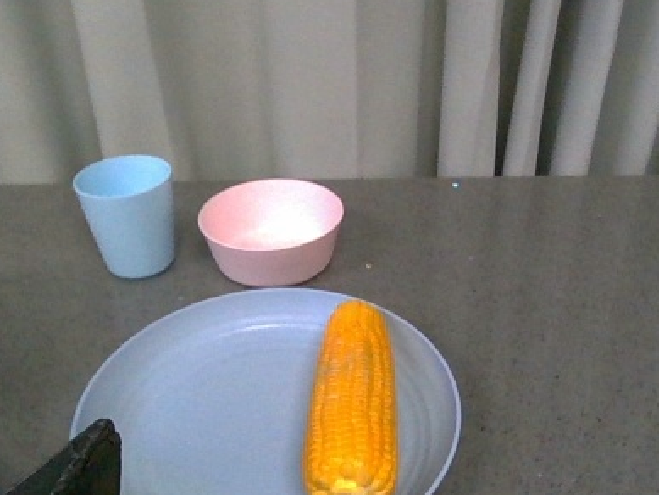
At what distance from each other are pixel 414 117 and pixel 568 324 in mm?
291

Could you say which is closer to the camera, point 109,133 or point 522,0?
point 522,0

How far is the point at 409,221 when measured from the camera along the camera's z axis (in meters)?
0.638

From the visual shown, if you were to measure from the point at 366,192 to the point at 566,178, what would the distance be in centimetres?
21.6

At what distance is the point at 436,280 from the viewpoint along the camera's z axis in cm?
54.8

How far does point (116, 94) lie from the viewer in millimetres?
667

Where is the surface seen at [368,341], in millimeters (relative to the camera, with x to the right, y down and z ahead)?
(24, 58, 411)

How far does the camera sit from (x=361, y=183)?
0.710 m

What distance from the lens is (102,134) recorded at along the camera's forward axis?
0.694m

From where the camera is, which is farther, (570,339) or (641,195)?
(641,195)

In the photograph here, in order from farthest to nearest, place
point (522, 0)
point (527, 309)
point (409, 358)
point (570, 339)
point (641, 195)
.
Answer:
point (641, 195)
point (522, 0)
point (527, 309)
point (570, 339)
point (409, 358)

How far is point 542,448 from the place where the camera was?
0.391 metres

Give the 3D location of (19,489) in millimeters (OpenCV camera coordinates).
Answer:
(-38, 29, 80)

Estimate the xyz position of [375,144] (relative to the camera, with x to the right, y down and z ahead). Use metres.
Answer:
(0.048, -0.106, 0.705)

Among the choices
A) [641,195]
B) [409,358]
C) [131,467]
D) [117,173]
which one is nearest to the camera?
[131,467]

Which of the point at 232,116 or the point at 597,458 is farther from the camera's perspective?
the point at 232,116

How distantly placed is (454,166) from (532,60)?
0.131 meters

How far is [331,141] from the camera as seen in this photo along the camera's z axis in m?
0.696

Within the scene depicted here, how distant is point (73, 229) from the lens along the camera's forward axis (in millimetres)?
636

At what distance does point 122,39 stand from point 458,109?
1.066ft

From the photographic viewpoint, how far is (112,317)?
0.517 metres

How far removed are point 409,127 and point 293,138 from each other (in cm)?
11.9

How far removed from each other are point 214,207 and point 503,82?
313 millimetres
